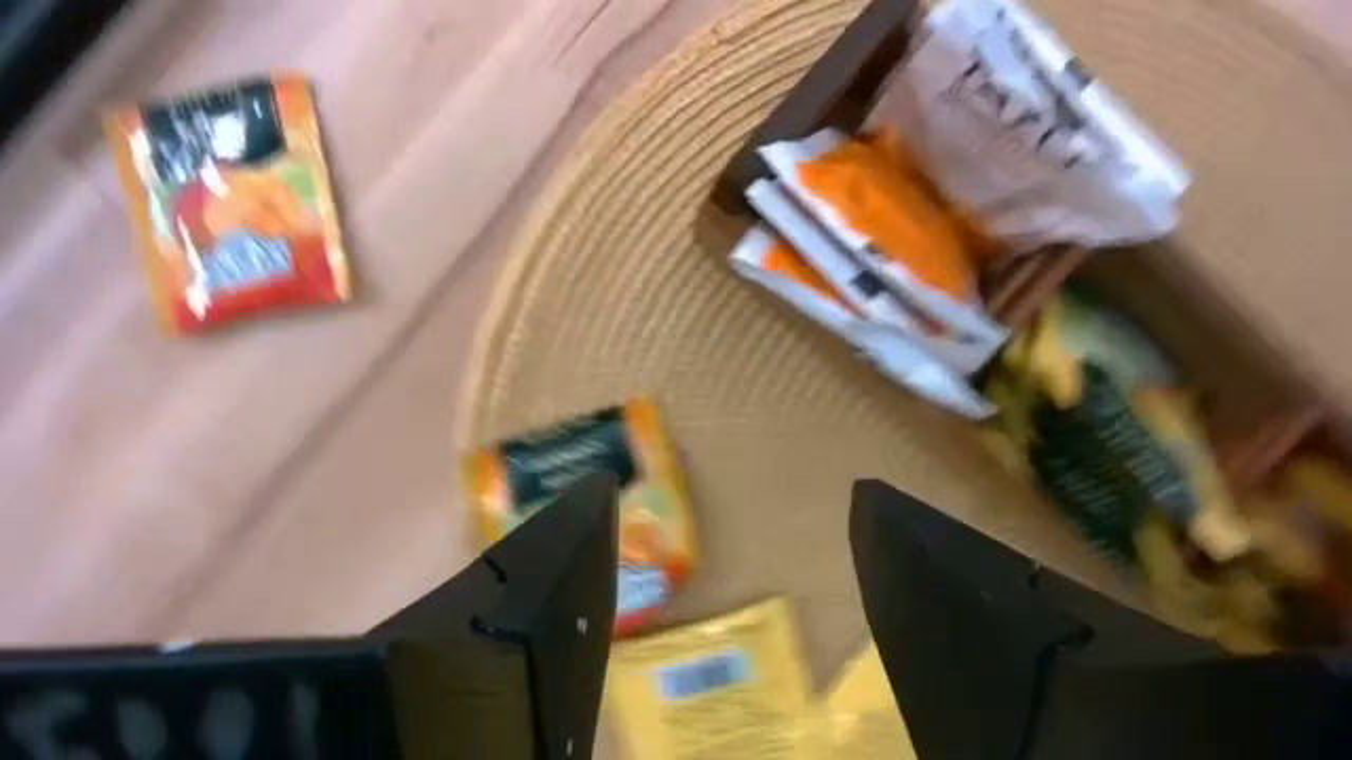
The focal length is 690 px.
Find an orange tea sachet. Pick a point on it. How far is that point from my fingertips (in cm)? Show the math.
Where the fingertips would meet: pixel (744, 506), depth ≈ 11.0 cm
Orange tea sachet: pixel (218, 150), depth ≈ 22.0 cm
Forward = object depth - fingertip depth = 22.0 - 11.0 = 11.0 cm
Right of the fingertips ≈ -16.1 cm
Down from the fingertips ≈ -9.6 cm
Distance = sqrt(forward^2 + right^2 + down^2) = sqrt(11.0^2 + (-16.1)^2 + (-9.6)^2) = 21.7 cm
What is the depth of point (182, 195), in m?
0.221
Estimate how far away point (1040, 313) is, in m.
0.182
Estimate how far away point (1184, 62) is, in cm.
22.4
